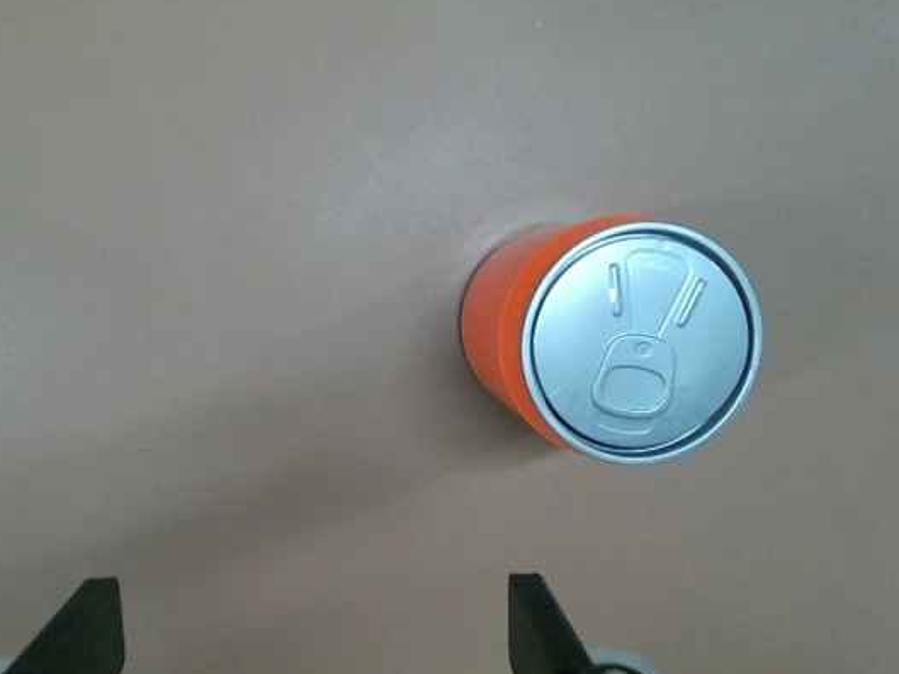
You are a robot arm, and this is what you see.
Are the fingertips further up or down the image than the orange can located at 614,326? down
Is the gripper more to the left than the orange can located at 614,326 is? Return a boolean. true
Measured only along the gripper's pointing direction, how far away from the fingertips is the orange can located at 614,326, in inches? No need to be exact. 11
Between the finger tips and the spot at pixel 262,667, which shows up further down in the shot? the spot at pixel 262,667
